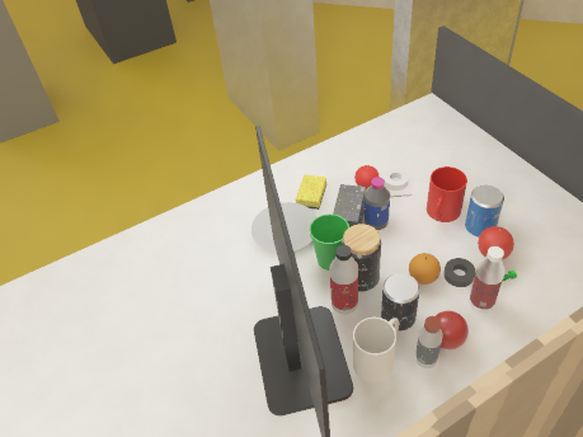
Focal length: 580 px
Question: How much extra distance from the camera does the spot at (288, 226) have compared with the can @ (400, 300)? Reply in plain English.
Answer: That's about 0.3 m.

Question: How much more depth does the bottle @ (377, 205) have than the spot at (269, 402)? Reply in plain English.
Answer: That's about 0.2 m.

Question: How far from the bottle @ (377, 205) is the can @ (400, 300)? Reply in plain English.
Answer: Approximately 0.3 m.

